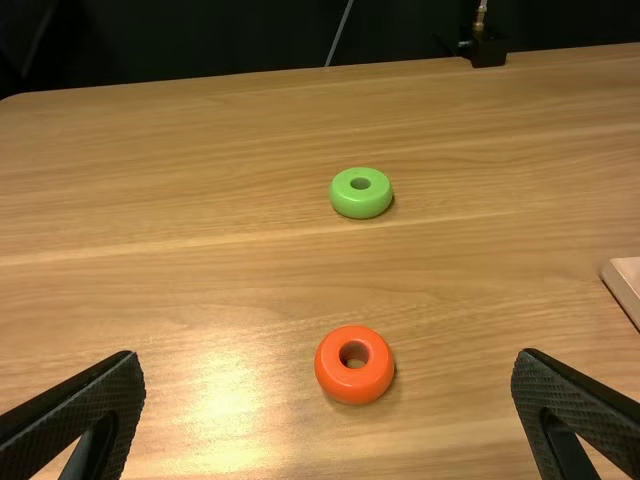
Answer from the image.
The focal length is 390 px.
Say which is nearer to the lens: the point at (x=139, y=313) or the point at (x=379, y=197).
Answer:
The point at (x=139, y=313)
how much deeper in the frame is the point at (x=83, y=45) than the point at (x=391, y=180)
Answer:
Approximately 212 mm
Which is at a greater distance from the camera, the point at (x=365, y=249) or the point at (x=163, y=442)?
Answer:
The point at (x=365, y=249)
